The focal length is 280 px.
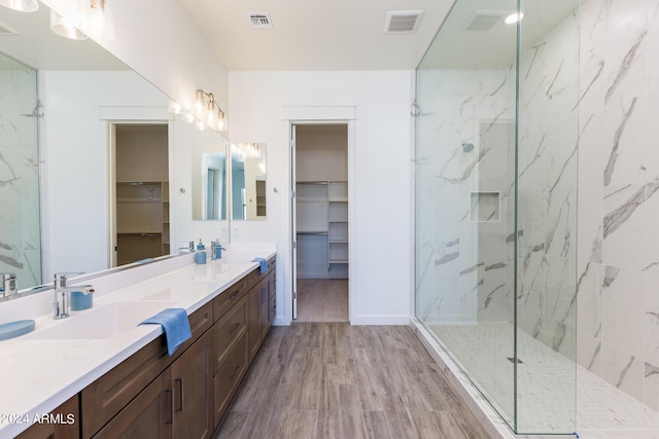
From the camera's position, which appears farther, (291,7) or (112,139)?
(291,7)

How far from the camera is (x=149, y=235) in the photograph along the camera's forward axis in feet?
6.00

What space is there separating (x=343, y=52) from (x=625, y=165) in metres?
2.49

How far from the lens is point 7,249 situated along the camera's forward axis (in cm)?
105

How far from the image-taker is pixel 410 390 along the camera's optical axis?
6.68ft

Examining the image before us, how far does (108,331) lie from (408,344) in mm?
2407

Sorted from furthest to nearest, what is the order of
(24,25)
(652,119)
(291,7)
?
(291,7)
(652,119)
(24,25)

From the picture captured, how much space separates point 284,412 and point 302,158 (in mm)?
4409

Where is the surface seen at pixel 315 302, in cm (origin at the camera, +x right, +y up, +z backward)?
(-20, -119, -405)

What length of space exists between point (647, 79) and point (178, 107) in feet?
10.6

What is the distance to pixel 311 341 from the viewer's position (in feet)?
9.21

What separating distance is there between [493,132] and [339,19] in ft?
5.15

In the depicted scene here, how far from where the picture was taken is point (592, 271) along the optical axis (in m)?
2.15

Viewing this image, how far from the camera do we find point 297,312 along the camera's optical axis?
11.9 ft

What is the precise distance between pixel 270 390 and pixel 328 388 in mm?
421

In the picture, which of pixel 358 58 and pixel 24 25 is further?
pixel 358 58

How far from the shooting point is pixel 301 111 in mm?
3227

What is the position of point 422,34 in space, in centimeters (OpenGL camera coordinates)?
(86, 172, -263)

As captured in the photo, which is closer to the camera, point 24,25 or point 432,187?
point 24,25

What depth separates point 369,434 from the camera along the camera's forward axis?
1.63 metres

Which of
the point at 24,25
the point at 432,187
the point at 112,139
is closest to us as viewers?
the point at 24,25

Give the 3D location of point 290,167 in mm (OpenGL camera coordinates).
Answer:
(-446, 607, -3277)

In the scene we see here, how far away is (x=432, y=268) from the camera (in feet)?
9.53
